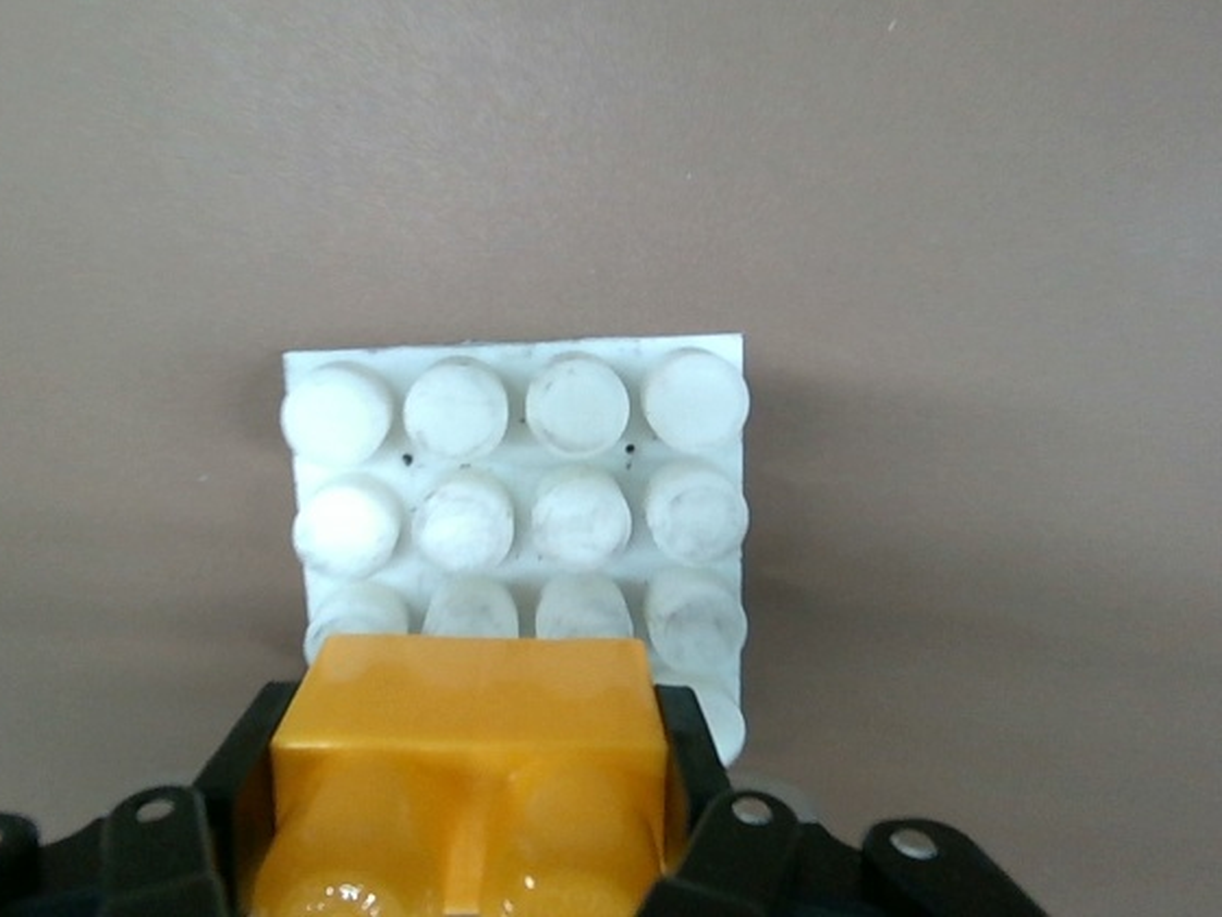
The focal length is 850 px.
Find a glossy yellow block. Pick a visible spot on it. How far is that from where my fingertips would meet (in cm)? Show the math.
Where the fingertips would meet: pixel (478, 723), depth ≈ 16.4 cm
Glossy yellow block: pixel (460, 776), depth ≈ 12.6 cm
Forward = object depth - fingertip depth = 12.6 - 16.4 = -3.8 cm
Right of the fingertips ≈ 0.0 cm
Down from the fingertips ≈ -0.6 cm
Distance = √(forward² + right² + down²) = √((-3.8)² + 0.0² + (-0.6)²) = 3.8 cm
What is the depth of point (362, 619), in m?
0.234
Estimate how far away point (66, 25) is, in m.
0.221
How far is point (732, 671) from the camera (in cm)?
24.6
